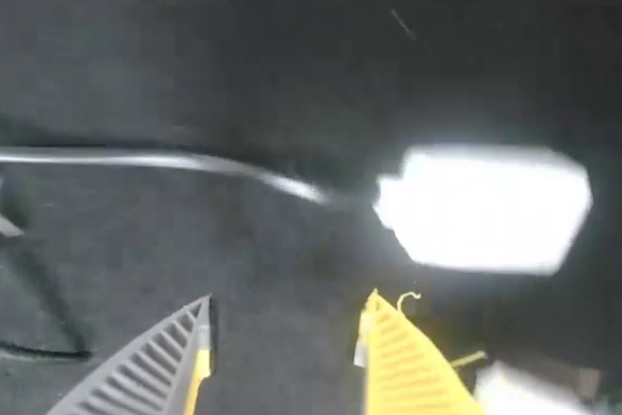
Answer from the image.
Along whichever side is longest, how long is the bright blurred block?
around 7.3cm
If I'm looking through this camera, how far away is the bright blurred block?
around 16.2cm
